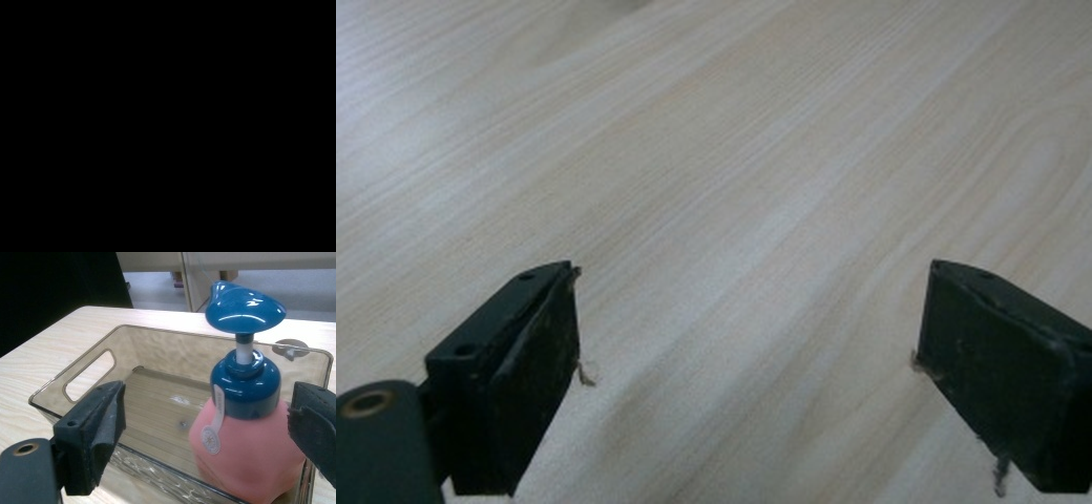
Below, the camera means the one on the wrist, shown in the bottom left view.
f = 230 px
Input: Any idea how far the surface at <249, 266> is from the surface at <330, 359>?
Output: 1.557 metres.
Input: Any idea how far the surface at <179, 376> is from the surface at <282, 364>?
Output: 0.143 metres.
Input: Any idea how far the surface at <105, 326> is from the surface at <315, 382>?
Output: 0.429 metres.
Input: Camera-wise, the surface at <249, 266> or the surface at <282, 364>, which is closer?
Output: The surface at <282, 364>.
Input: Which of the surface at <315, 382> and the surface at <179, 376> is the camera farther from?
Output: The surface at <179, 376>.
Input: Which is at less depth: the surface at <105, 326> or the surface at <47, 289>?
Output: The surface at <105, 326>.
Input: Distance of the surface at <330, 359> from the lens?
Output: 0.192 metres.
